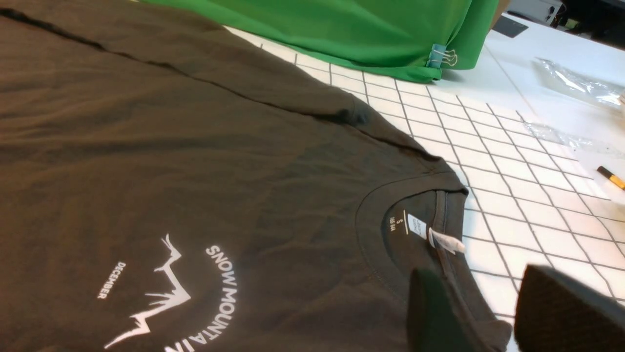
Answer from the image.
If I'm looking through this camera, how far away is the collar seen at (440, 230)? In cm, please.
36.5 cm
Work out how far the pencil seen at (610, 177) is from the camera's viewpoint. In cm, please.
53.3 cm
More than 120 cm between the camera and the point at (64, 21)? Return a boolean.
false
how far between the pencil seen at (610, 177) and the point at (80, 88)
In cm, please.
58.5 cm
